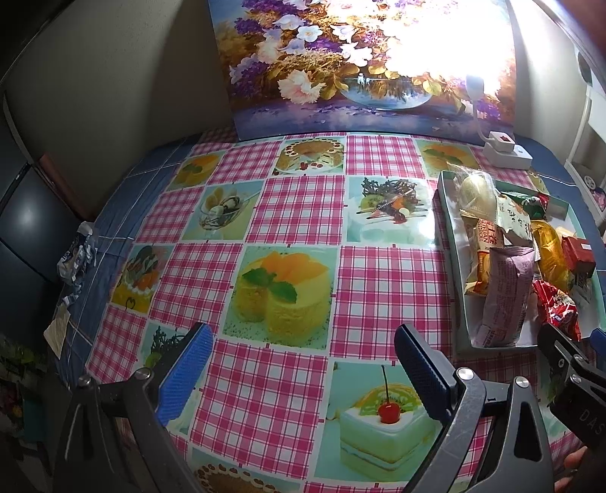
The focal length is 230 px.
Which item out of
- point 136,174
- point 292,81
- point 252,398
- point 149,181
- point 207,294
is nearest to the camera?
point 252,398

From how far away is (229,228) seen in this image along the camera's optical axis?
316mm

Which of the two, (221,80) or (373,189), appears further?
(221,80)

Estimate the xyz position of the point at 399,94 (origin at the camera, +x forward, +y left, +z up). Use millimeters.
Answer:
(312, -176, 299)

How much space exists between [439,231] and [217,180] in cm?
36.8

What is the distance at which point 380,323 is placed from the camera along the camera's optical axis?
21.1 cm

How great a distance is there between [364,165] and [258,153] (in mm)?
204

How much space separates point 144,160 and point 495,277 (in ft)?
2.845

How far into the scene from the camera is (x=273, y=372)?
0.205 m

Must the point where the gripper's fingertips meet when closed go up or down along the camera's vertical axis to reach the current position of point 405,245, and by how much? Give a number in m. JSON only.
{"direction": "up", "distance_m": 0.053}

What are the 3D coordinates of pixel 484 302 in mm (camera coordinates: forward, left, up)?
(184, -190, -44)

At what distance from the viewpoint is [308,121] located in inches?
15.55

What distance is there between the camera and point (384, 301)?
0.727 feet

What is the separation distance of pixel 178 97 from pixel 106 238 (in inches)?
16.80

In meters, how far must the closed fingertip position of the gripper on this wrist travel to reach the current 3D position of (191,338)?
0.063

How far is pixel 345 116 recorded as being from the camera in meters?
0.372

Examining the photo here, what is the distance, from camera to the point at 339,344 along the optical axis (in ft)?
0.686

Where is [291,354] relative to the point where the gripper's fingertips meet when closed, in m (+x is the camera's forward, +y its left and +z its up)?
(0.082, 0.011, -0.056)

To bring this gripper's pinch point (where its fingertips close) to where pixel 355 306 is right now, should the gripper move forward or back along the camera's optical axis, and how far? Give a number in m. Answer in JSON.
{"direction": "forward", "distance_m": 0.095}

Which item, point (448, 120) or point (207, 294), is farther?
point (448, 120)

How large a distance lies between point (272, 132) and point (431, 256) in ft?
1.266

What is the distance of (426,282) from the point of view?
0.727 ft

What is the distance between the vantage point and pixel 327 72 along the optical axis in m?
0.316

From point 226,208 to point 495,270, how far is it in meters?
0.354

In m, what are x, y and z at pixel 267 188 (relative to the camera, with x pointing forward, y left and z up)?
(0.344, 0.053, 0.111)

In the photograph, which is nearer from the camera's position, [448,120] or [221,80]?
[448,120]

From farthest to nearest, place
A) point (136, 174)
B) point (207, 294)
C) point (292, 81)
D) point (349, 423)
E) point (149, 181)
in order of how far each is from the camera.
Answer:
point (136, 174) → point (149, 181) → point (292, 81) → point (207, 294) → point (349, 423)
